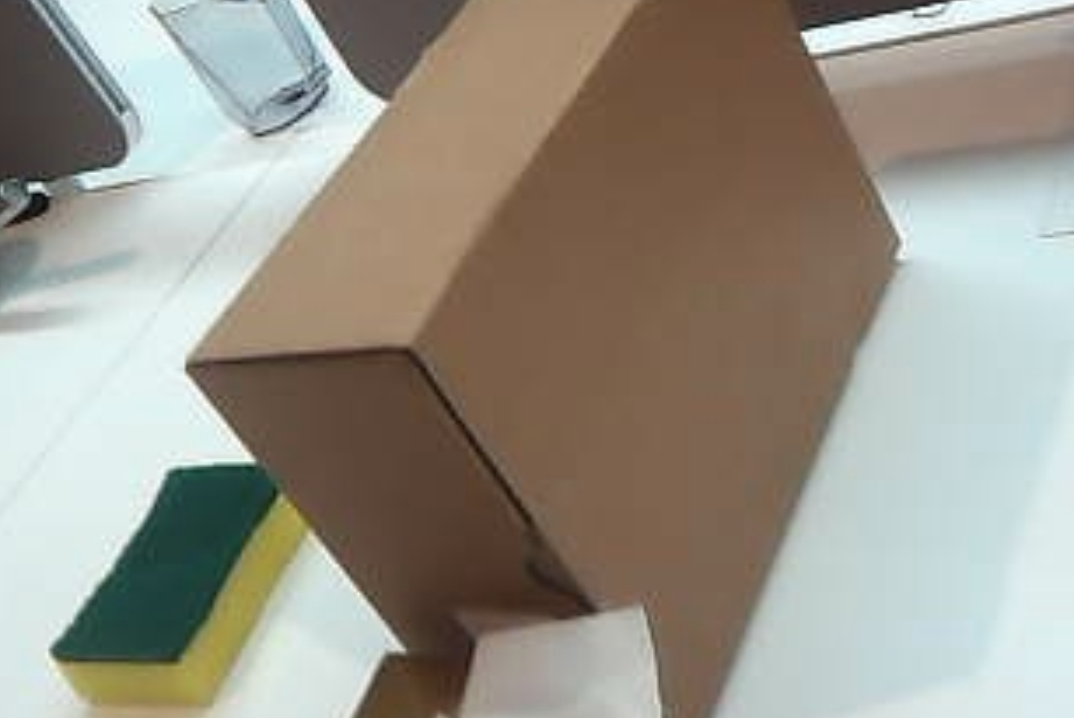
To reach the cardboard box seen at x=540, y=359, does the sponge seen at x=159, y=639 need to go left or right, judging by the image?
Right.
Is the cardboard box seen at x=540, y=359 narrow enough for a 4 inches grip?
No.
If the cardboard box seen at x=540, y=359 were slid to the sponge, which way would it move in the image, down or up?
Down.
